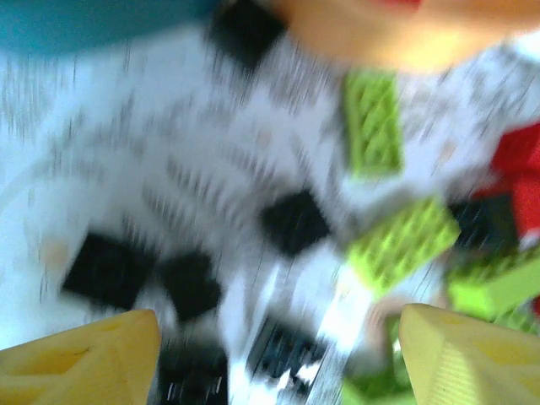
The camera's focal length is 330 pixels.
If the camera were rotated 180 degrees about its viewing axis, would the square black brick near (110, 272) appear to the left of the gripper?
no
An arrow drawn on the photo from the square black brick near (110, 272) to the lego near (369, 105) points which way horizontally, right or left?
right
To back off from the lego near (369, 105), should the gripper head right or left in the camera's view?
left
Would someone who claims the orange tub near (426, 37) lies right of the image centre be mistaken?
no
